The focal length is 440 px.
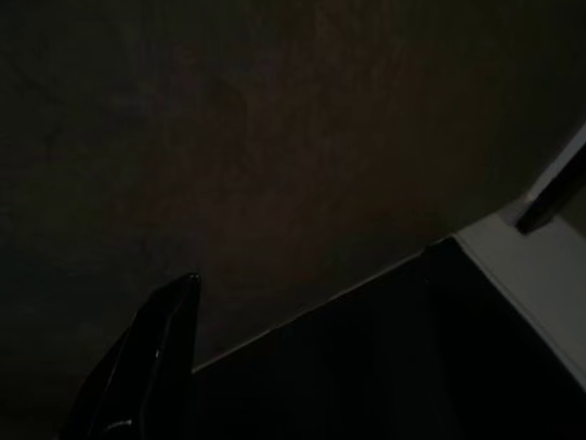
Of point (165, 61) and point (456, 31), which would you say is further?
point (456, 31)

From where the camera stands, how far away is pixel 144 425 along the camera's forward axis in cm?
6.7

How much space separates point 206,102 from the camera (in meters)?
0.332

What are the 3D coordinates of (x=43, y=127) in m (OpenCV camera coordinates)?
(-0.160, -0.060, 0.277)

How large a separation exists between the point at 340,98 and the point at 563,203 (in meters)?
0.775

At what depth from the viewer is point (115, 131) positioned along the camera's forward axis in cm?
30.9

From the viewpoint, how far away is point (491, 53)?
1.579ft

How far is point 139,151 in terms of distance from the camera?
0.333m

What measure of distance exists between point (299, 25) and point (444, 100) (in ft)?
0.788

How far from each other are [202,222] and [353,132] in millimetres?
181

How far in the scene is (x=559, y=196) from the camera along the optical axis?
92.6 cm

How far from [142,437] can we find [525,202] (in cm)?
103.6

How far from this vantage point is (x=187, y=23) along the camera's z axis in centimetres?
27.6

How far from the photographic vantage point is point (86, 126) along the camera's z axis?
0.960 feet

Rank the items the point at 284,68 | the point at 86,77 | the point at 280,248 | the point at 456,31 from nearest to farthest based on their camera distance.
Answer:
the point at 86,77
the point at 284,68
the point at 456,31
the point at 280,248

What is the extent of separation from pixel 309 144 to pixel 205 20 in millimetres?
181

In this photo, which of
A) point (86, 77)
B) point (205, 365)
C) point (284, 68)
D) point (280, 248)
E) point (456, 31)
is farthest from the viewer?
point (205, 365)

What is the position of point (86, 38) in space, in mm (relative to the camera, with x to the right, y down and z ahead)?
(-120, -105, 251)

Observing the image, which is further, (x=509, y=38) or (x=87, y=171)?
(x=509, y=38)

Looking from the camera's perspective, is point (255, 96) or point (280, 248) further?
point (280, 248)

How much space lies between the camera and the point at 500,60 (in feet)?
1.640

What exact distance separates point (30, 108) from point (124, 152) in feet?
0.240

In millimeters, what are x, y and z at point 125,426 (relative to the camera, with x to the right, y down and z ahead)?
(-25, 31, 65)
